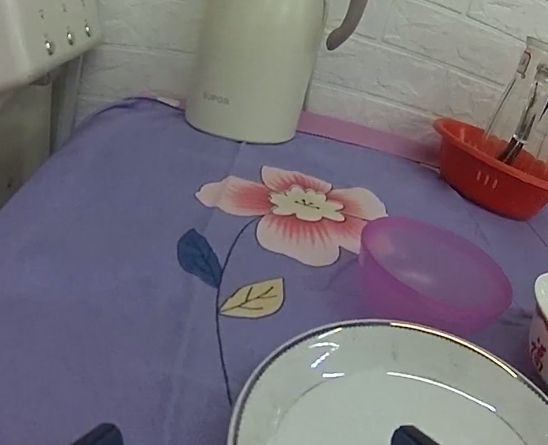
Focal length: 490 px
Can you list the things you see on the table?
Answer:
I see a cream jug, a red-orange basin with clear glassware in it, a translucent pink-purple bowl, a white plate and part of a white cup with red markings.
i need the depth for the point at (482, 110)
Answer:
637 mm
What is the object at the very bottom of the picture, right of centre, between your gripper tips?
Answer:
It is a white plate with a shiny rim.
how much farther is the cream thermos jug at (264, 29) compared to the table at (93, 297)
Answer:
220 mm
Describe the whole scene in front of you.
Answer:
I'm looking at a table covered with a purple cloth that has a large pink flower printed on it. A white plate is close to me, with a translucent pink-purple bowl behind it and part of a white cup with red markings at the right edge. At the back, a cream jug and a red-orange basin holding clear glassware stand near a white brick-patterned wall.
